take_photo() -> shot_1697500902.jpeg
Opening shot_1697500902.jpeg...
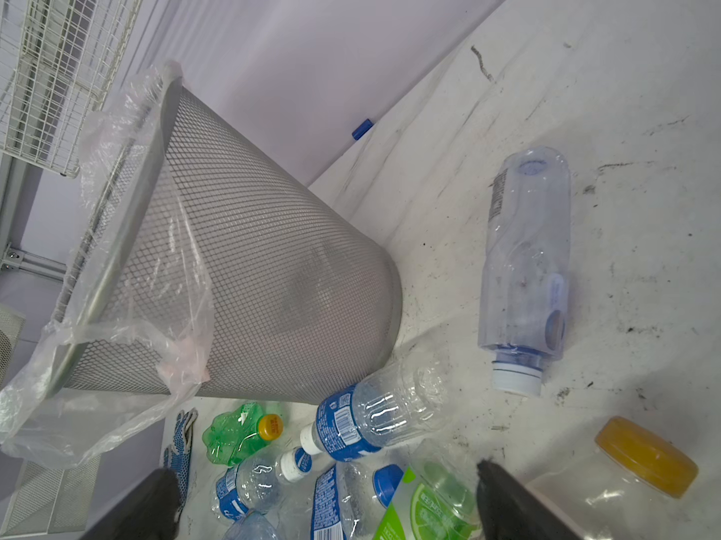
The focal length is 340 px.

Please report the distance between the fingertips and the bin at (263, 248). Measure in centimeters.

18.0

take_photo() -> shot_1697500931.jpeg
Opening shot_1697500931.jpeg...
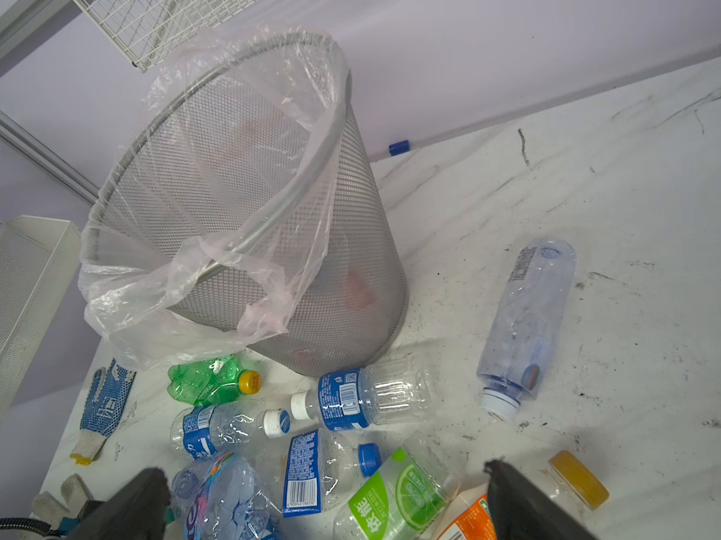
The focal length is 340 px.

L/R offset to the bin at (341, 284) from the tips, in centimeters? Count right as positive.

+2.0

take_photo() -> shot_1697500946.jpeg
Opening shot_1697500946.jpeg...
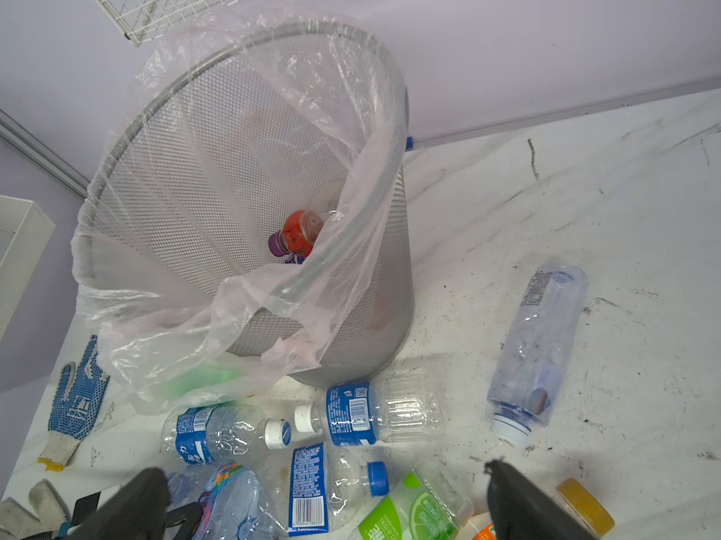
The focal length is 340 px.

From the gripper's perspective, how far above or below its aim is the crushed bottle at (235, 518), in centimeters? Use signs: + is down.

+24.0

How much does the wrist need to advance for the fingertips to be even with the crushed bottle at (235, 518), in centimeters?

13.4

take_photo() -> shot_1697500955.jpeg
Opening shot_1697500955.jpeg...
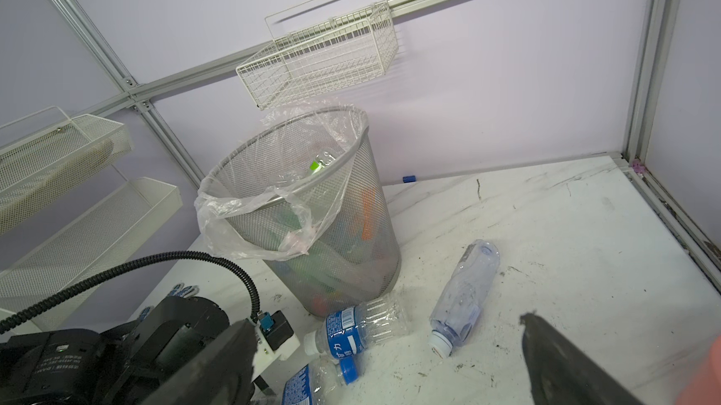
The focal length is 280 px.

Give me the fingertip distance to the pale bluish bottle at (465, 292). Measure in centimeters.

36.5

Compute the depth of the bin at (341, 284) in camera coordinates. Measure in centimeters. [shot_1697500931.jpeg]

29.6

